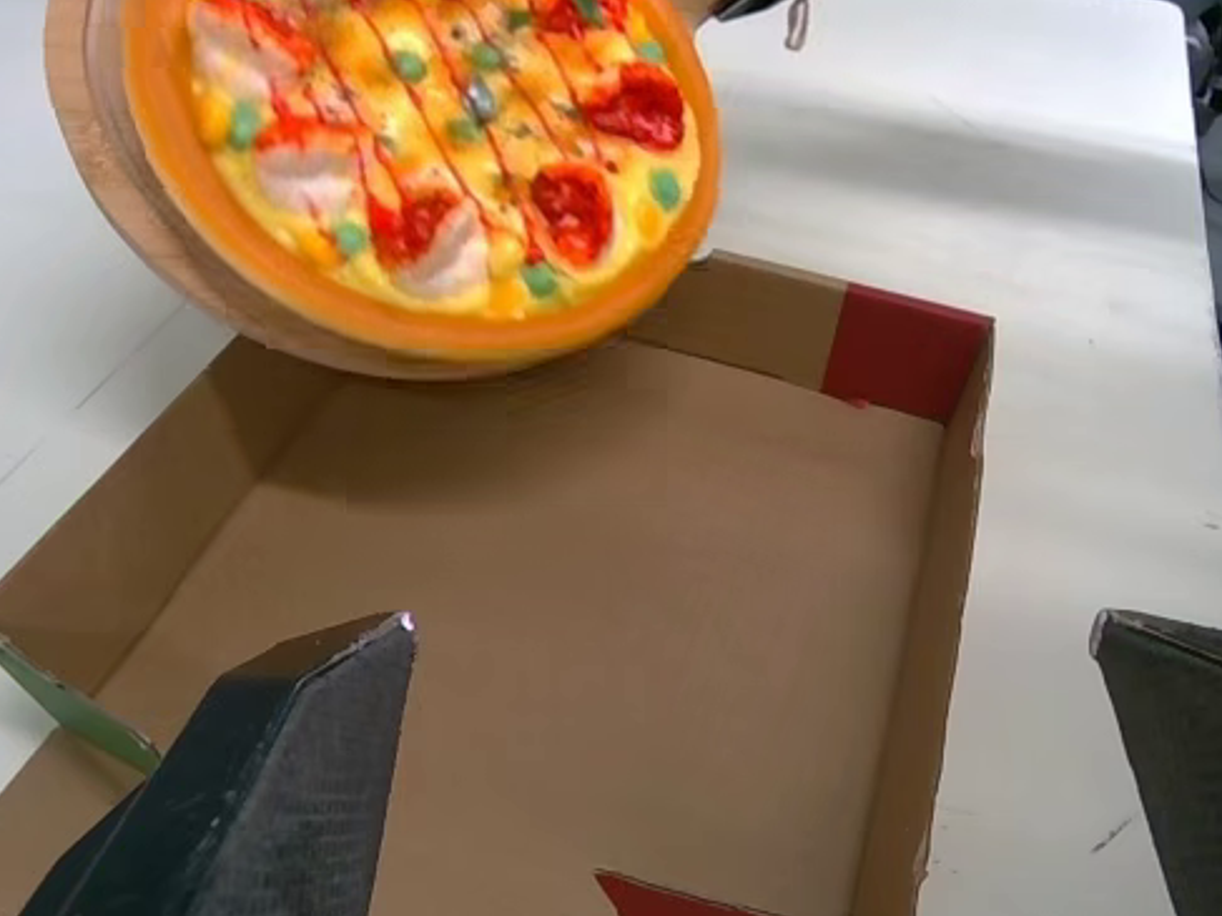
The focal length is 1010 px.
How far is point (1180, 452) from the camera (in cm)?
36.5
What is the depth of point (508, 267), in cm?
28.3
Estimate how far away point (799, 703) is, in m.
0.277
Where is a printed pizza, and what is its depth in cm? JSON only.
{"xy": [457, 129], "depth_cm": 28.8}
